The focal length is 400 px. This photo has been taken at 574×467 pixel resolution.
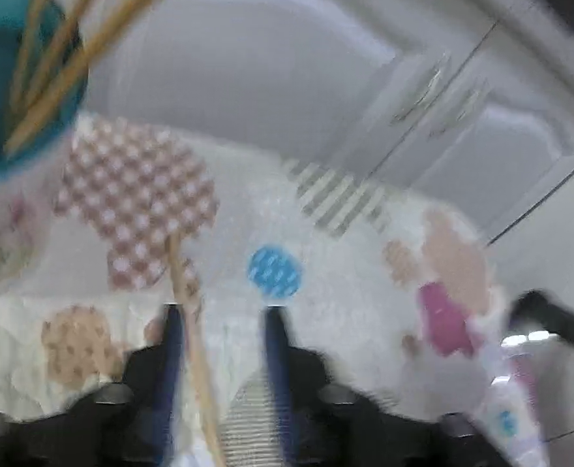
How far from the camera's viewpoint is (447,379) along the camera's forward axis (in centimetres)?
31.5

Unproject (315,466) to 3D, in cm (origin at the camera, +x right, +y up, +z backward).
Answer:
(0.7, -4.7, -7.1)

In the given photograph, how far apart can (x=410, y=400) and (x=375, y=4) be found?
345 mm

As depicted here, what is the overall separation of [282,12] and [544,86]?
0.385m

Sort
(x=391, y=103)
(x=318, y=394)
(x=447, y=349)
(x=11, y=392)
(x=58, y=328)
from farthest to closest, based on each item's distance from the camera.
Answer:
1. (x=391, y=103)
2. (x=447, y=349)
3. (x=58, y=328)
4. (x=11, y=392)
5. (x=318, y=394)

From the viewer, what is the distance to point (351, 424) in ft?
0.246

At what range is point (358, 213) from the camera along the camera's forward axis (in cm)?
37.0

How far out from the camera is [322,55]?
0.377 meters

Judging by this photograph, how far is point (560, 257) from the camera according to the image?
2.253 feet

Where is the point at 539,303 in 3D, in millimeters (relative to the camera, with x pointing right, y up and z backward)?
(165, -45, -220)

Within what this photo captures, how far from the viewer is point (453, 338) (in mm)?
346

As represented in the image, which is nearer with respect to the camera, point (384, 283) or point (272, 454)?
point (272, 454)

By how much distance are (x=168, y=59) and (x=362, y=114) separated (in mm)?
231

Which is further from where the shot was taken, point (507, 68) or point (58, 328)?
point (507, 68)

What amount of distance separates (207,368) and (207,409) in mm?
25

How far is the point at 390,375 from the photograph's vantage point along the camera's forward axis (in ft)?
0.943

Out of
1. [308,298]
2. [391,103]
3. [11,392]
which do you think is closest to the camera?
[11,392]

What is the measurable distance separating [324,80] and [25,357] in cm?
37.2

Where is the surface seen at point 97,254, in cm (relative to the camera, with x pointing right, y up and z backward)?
(-11.6, -1.3, -22.9)

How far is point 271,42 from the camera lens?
0.354 metres

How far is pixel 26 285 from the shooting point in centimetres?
19.5

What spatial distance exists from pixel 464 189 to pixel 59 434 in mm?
678
